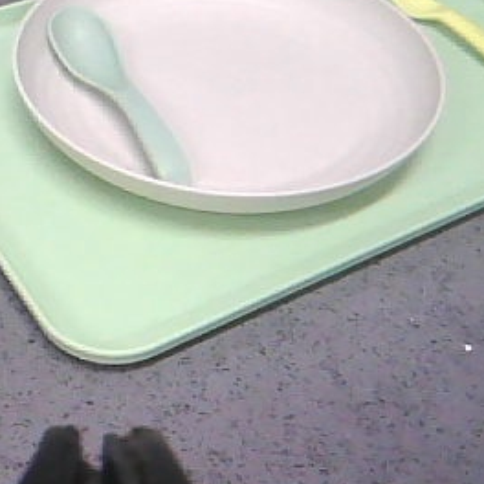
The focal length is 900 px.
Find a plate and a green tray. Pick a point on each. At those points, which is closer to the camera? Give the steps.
Plate: pixel (294, 85), depth ≈ 50.1 cm
Green tray: pixel (123, 277), depth ≈ 39.8 cm
Comparison: 39.8 < 50.1
Answer: green tray
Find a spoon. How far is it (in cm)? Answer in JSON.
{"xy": [79, 33], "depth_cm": 49.8}
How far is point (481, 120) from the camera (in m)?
0.487
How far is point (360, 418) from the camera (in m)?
0.355
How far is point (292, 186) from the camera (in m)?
0.441
